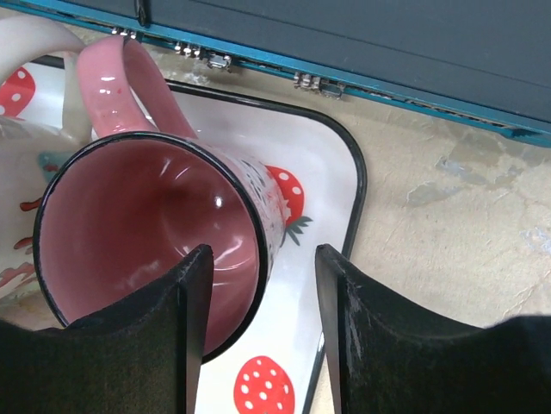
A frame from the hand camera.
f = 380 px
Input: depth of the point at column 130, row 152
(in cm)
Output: 14.0 cm.
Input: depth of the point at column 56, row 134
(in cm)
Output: 18.8 cm.
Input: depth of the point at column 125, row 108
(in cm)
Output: 13.2 cm.
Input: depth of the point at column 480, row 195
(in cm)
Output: 23.5 cm.
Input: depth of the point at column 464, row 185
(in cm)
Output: 23.5 cm.
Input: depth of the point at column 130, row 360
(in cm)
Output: 6.0 cm.
